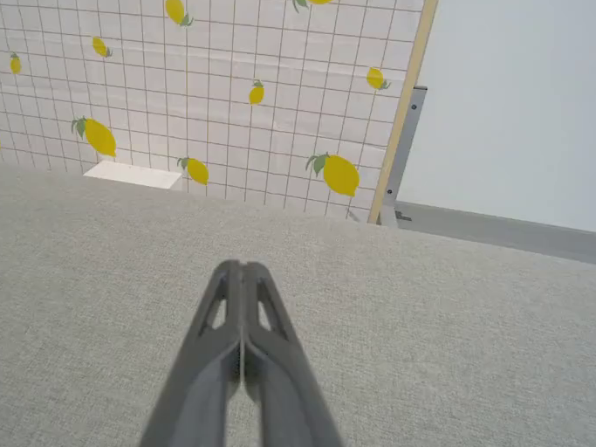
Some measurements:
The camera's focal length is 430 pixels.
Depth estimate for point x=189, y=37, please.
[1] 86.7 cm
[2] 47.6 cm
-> 1
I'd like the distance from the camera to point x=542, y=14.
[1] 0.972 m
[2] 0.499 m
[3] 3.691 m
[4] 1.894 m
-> 1
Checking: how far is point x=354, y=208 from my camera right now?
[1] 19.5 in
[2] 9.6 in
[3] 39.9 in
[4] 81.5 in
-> 3
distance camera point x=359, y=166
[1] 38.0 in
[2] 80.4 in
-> 1
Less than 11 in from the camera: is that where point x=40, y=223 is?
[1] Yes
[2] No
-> 2
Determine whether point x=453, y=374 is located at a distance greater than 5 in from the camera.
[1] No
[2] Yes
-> 2
